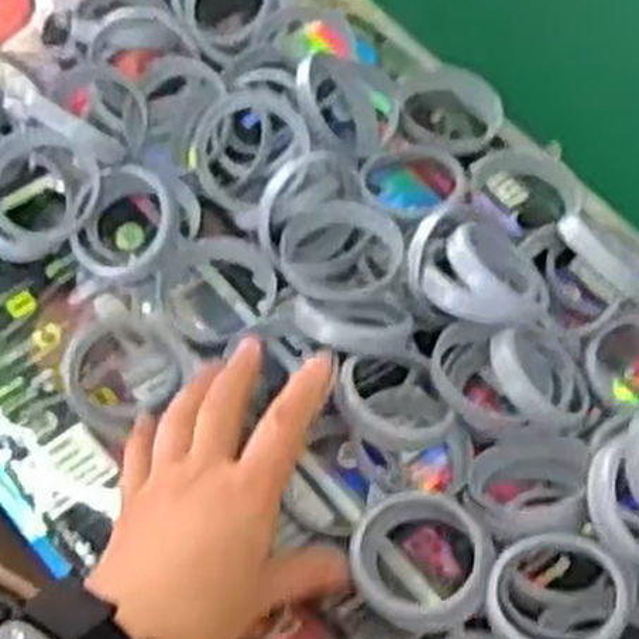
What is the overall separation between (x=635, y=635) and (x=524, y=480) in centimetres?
9.4

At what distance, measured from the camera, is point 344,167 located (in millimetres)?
597

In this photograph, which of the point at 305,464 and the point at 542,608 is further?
the point at 305,464

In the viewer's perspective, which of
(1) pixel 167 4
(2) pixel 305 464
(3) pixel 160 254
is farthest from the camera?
(1) pixel 167 4

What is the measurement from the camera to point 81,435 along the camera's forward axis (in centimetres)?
54.2

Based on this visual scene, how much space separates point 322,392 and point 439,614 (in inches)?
4.39

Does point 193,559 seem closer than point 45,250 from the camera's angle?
Yes

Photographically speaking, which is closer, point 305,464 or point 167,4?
point 305,464

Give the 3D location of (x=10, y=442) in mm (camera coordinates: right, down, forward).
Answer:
(-147, 59, 533)

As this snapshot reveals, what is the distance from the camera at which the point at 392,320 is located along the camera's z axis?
0.56 metres

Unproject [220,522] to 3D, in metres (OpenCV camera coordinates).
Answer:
(-0.039, 0.080, 0.440)

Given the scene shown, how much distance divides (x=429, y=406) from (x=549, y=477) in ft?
0.22

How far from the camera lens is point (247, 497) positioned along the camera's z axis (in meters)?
0.46

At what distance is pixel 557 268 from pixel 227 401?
19.8 centimetres

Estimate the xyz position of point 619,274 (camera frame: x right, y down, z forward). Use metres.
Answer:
(0.152, -0.022, 0.579)

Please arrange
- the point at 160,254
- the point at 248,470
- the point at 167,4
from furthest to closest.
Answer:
the point at 167,4 → the point at 160,254 → the point at 248,470

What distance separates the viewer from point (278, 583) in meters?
0.47

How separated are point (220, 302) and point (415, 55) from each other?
0.656ft

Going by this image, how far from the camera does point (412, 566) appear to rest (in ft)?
1.63

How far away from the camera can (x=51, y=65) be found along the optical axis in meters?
0.68

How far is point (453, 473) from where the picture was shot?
0.54 metres

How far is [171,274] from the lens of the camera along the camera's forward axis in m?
0.59

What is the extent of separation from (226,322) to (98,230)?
8.5 cm
